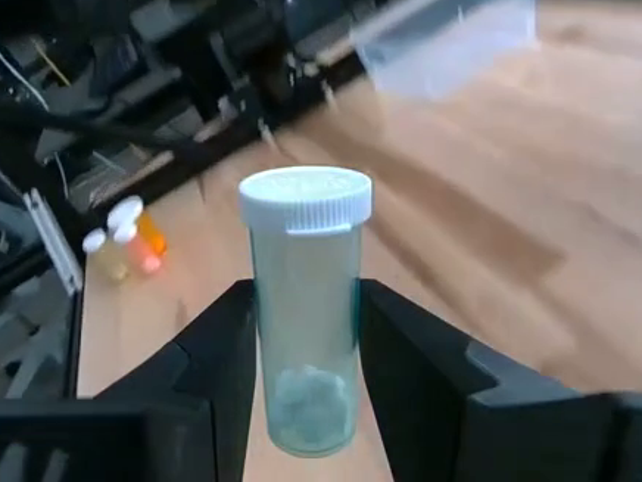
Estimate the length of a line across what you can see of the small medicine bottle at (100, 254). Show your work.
True size ≈ 6.7 cm
Opposite edges: (87, 234), (118, 281)
Size in pixels = √((118 - 87)² + (281 - 234)²) = 56 px
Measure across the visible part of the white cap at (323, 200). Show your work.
True size ≈ 2.5 cm
Opposite edges: (240, 200), (371, 200)
Size in pixels = 371 - 240 = 131 px
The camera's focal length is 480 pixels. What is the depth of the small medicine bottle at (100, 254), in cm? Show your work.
Distance from the camera = focal length · true size / size in pixels = 480 · 6.7 / 56 = 57.4 cm
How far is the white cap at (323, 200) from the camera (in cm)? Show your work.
Distance from the camera = focal length · true size / size in pixels = 480 · 2.5 / 131 = 9.2 cm
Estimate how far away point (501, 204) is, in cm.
38.4
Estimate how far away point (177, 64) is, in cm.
102.0
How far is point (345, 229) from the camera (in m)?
0.090
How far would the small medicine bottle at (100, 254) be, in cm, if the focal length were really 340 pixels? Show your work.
Distance from the camera = focal length · true size / size in pixels = 340 · 6.7 / 56 = 40.7 cm
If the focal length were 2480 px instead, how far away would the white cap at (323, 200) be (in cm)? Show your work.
Distance from the camera = focal length · true size / size in pixels = 2480 · 2.5 / 131 = 47.3 cm
